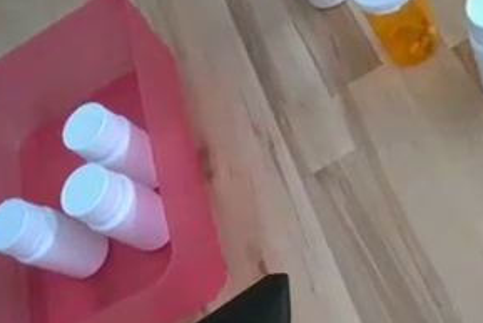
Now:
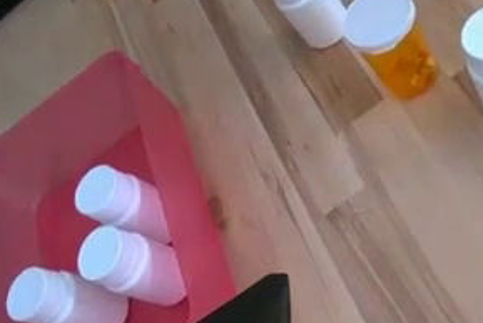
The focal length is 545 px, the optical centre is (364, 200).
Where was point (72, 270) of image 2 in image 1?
[54, 205]
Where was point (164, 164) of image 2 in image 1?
[156, 108]
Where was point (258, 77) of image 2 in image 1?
[257, 32]
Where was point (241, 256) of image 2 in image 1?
[226, 207]
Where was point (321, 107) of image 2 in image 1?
[319, 67]
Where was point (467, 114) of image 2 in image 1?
[463, 86]
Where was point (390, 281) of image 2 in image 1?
[372, 243]
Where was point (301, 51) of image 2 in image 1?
[303, 9]
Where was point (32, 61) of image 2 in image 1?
out of view
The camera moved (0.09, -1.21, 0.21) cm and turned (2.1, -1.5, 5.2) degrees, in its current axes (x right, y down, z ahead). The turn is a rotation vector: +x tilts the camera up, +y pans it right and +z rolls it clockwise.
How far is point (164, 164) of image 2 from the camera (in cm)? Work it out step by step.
Match in image 1: (156, 108)
Lens distortion: small
Without the rotation = (156, 108) rotated by (-2.1, 1.5, -5.2) degrees = (167, 147)
Disparity in y = 147 - 164 = -17 px
Pixels from centre = 147 - 200 = -53 px
Depth = (focal length * move down - pixels from centre * move ahead) / disparity = (545 * (-1.21) - (-53) * 0.21) / (-17) = (-659.45 - (-11.13)) / (-17) = -648.32 / (-17) = 38.1 cm
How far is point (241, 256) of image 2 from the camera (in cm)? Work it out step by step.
Match in image 1: (226, 207)
Lens distortion: small
Without the rotation = (226, 207) rotated by (-2.1, 1.5, -5.2) degrees = (243, 239)
Disparity in y = 239 - 256 = -17 px
Pixels from centre = 239 - 200 = 39 px
Depth = (focal length * move down - pixels from centre * move ahead) / disparity = (545 * (-1.21) - 39 * 0.21) / (-17) = (-659.45 - 8.19) / (-17) = -667.64 / (-17) = 39.3 cm
